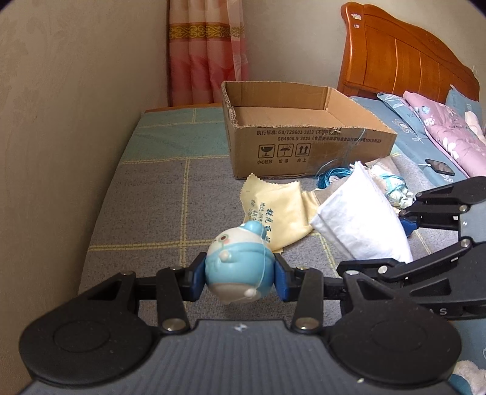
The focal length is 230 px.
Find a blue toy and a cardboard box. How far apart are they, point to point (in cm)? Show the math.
Blue toy: pixel (240, 262), depth ≈ 11.7 cm
Cardboard box: pixel (285, 129), depth ≈ 24.8 cm
Offset across the image ≈ 12.8 cm
Depth offset = 24.8 − 11.7 = 13.1 cm
Straight-line distance = √(offset across the image² + depth offset²) = √(12.8² + 13.1²) = 18.3 cm
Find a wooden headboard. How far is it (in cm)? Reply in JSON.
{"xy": [390, 55], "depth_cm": 91.2}
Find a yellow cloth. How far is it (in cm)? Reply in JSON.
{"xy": [284, 209], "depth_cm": 24.8}
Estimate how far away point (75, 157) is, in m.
0.210
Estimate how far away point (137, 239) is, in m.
0.222
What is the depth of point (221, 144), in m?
0.357
